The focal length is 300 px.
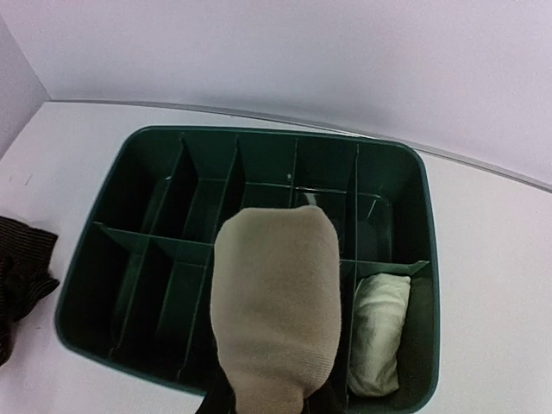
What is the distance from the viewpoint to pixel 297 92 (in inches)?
14.78

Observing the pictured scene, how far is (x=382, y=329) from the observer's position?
8.44 inches

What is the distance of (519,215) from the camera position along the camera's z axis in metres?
0.31

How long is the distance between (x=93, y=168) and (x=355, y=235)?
37.4 centimetres

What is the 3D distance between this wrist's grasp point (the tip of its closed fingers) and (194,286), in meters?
0.21

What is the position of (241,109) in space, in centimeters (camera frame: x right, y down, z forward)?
(-4.2, -14.8, 42.7)

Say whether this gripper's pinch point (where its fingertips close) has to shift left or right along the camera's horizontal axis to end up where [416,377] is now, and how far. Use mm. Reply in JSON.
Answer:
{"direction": "right", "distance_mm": 112}

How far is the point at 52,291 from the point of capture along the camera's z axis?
11.51 inches

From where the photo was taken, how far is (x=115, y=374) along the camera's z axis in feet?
0.81

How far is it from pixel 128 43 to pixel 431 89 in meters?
0.43

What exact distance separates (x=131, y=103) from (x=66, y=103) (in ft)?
0.58

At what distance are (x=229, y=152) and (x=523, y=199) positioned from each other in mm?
415

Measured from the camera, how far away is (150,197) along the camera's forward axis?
1.099 ft

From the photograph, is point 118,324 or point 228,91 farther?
point 228,91

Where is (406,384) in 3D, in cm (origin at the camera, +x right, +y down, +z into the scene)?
(10.8, 13.9, 18.8)

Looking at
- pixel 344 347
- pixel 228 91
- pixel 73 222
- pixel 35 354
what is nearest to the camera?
pixel 344 347

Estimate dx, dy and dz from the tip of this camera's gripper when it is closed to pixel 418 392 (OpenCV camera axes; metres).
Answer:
(0.110, 0.083, 0.077)

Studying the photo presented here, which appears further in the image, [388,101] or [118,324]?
[388,101]

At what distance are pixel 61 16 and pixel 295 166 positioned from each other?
45.5 cm

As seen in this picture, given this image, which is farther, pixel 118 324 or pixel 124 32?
pixel 124 32

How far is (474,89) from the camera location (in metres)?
0.28

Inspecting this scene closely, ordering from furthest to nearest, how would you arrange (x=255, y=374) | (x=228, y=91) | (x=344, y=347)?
1. (x=228, y=91)
2. (x=344, y=347)
3. (x=255, y=374)

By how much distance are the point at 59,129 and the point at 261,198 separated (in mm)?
424

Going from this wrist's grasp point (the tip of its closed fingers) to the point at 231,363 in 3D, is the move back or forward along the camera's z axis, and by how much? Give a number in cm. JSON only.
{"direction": "back", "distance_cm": 2.3}

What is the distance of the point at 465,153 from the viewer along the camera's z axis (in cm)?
36.9

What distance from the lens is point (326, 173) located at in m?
0.31

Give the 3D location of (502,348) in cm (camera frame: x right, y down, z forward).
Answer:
(25.6, 15.5, 23.2)
